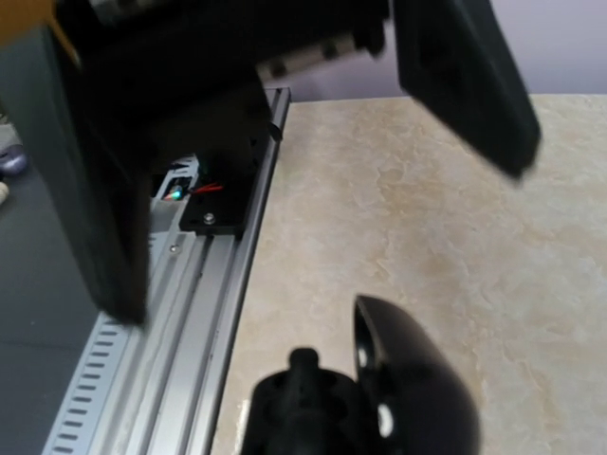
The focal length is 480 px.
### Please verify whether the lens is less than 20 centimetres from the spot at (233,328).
no

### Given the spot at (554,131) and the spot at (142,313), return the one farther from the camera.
the spot at (554,131)

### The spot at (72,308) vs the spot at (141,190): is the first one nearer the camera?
no

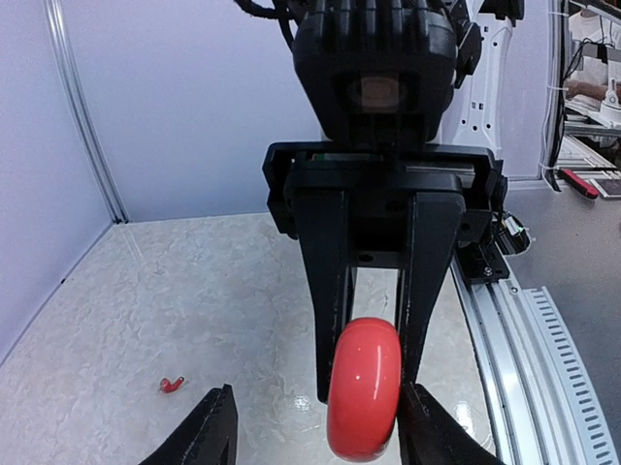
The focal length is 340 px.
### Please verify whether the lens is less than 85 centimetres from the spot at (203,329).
yes

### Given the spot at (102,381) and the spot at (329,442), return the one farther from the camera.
the spot at (102,381)

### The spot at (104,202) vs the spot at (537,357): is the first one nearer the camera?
no

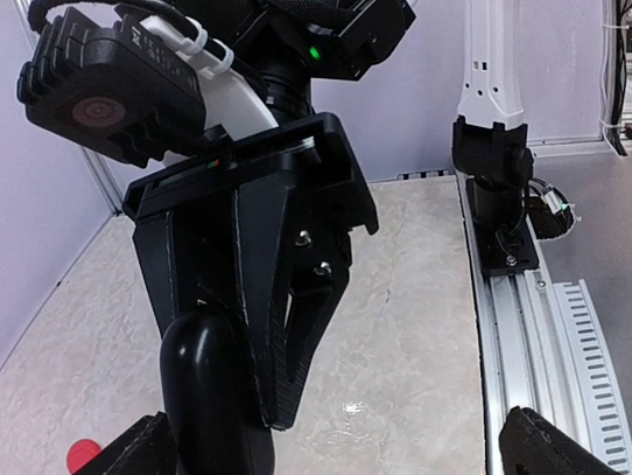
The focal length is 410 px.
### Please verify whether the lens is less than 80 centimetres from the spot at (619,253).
yes

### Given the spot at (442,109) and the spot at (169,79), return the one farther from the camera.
the spot at (442,109)

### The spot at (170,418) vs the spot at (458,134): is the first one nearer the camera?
yes

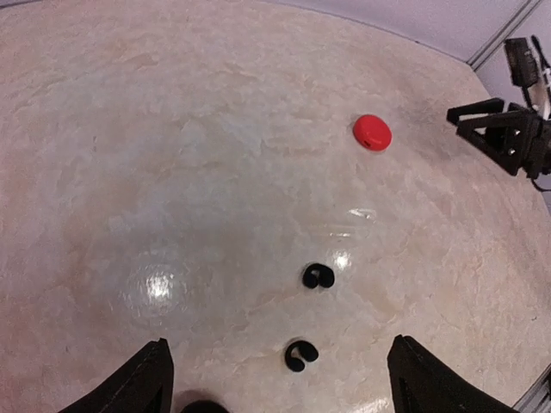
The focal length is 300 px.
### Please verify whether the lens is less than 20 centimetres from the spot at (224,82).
no

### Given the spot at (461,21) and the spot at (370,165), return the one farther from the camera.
the spot at (461,21)

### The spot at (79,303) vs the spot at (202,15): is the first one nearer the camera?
yes

